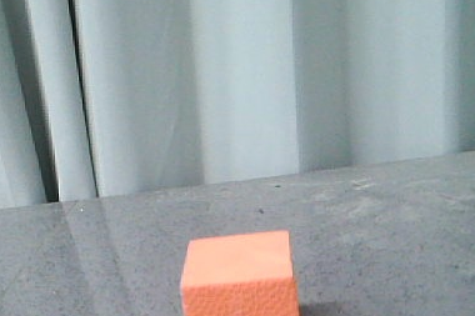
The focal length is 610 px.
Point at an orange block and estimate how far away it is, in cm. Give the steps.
Pixel: (238, 282)
Opposite edges: (185, 315), (298, 303)
Size in the image = sqrt((298 - 185)^2 + (315 - 303)^2) = 114 px
True size ≈ 5.8 cm
Distance from the camera = focal length * true size / size in the image = 610 * 5.8 / 114 = 31.0 cm
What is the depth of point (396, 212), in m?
0.53
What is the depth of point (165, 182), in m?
0.70
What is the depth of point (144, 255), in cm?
51.8
